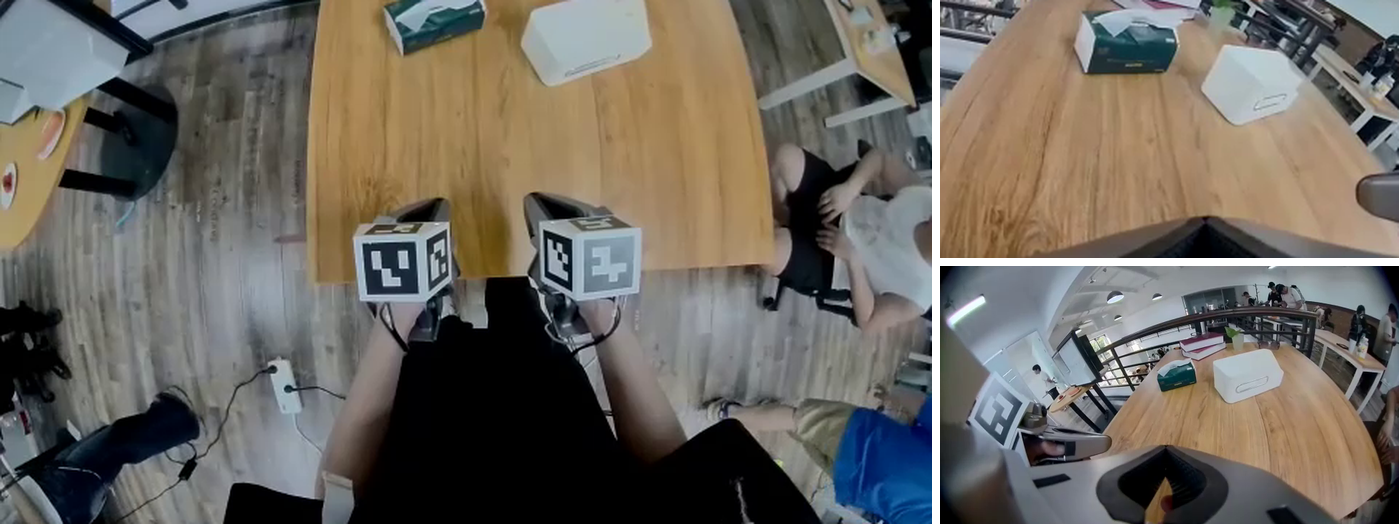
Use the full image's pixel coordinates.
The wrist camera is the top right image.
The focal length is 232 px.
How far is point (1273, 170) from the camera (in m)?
0.38
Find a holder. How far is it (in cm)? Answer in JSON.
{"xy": [1251, 84], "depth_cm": 38.7}
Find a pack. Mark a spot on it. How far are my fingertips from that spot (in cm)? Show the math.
Where the fingertips would meet: pixel (1220, 211), depth ≈ 11.0 cm
Pack: pixel (1126, 44), depth ≈ 34.7 cm
Ahead = object depth − fingertip depth = 34.7 − 11.0 = 23.7 cm
Right of the fingertips ≈ -13.1 cm
Down from the fingertips ≈ -14.8 cm
Distance = √(ahead² + right² + down²) = √(23.7² + (-13.1)² + (-14.8)²) = 30.9 cm
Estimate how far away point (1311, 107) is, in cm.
70.0
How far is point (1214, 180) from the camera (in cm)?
31.1
